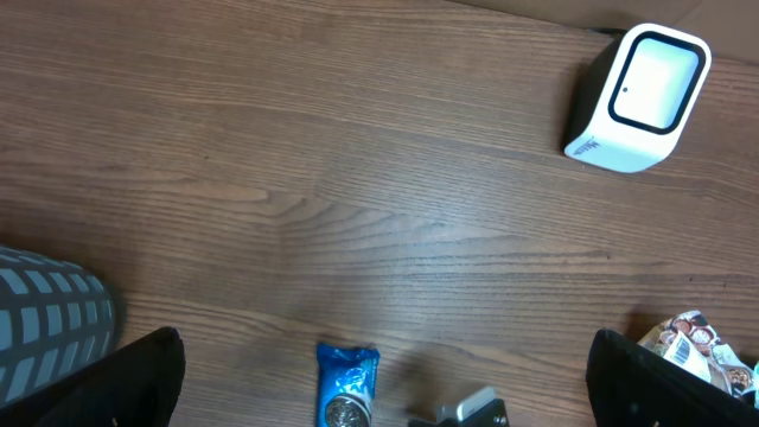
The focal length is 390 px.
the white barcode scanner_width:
10 cm
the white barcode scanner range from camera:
36 cm
